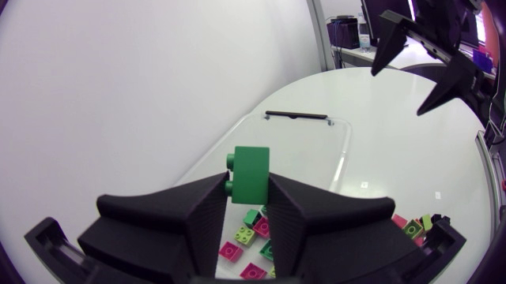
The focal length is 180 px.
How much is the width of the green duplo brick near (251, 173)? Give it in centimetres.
Close to 1.9 cm.
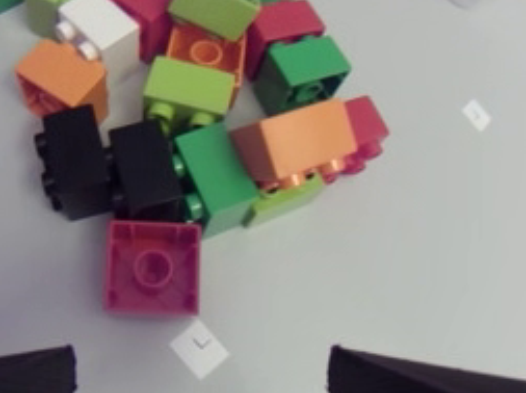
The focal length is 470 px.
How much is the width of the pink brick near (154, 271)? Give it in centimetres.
Close to 3.2 cm.
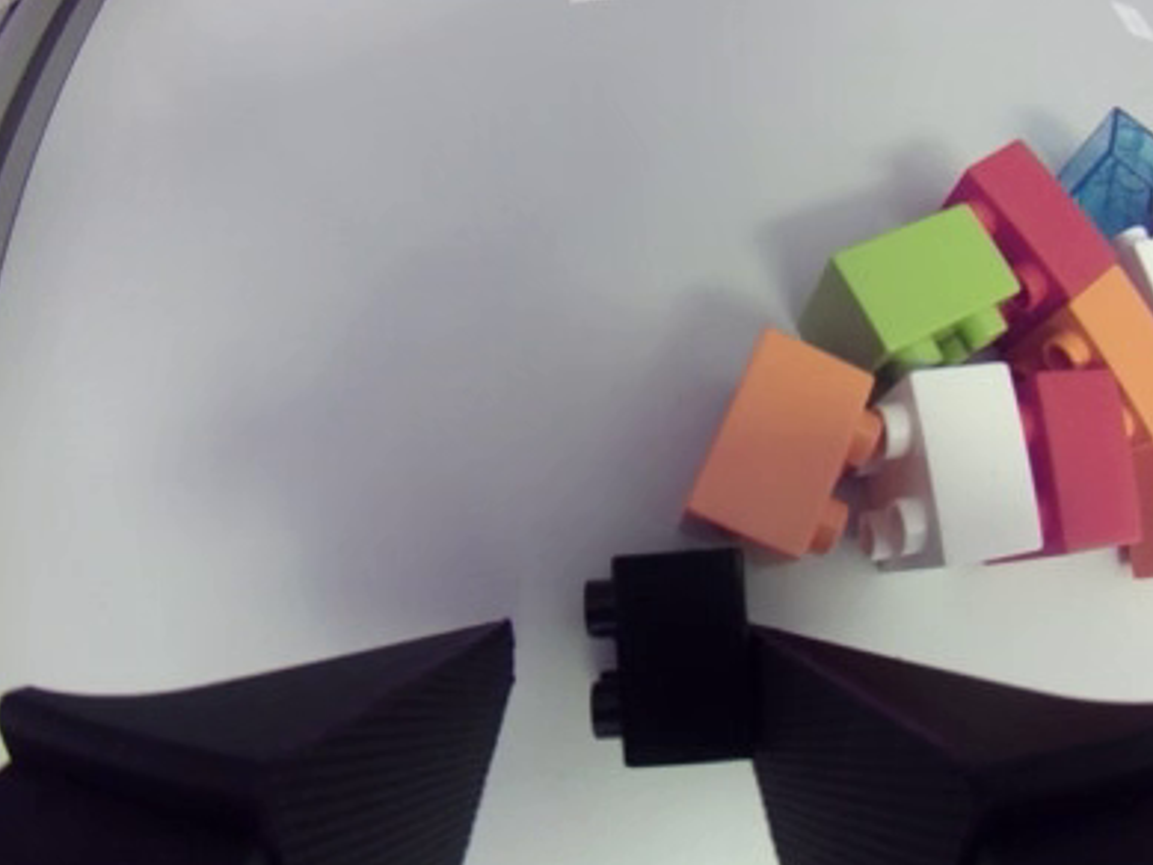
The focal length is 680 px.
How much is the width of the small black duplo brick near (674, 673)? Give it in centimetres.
Close to 2.0 cm.
